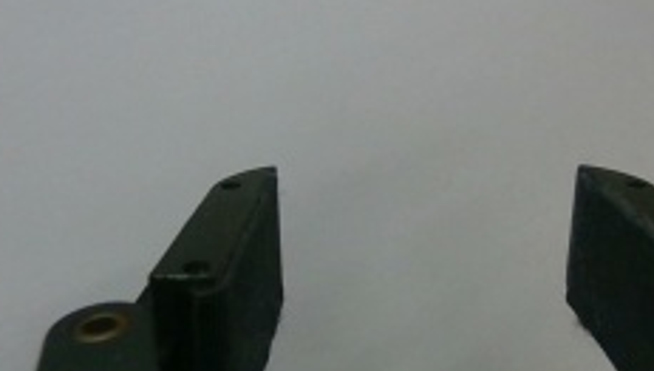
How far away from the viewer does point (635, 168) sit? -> 192 mm
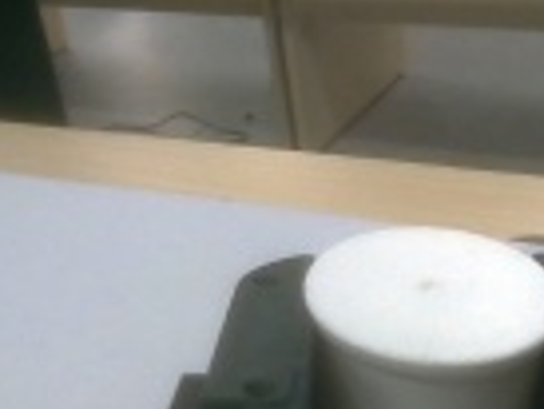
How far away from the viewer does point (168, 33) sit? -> 2809 mm
